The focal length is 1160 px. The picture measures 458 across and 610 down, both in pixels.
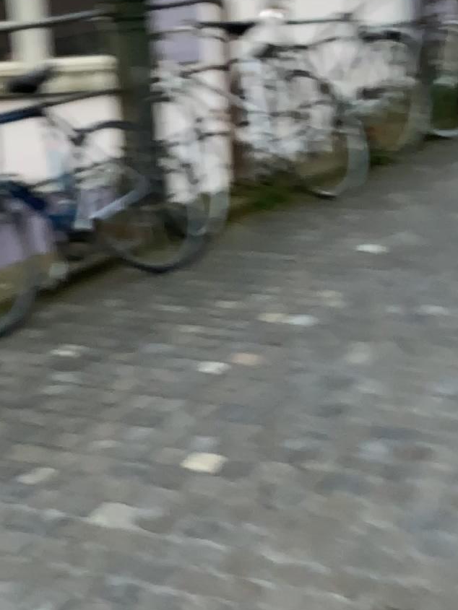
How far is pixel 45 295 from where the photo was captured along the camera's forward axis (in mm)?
4626

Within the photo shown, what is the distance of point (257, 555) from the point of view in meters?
2.50

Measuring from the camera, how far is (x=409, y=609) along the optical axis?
2258 mm

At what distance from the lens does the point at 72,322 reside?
14.0ft

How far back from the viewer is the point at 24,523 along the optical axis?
2.70 m

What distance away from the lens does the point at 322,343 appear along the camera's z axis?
151 inches

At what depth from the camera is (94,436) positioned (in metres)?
3.19

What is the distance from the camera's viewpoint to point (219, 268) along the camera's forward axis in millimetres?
4879
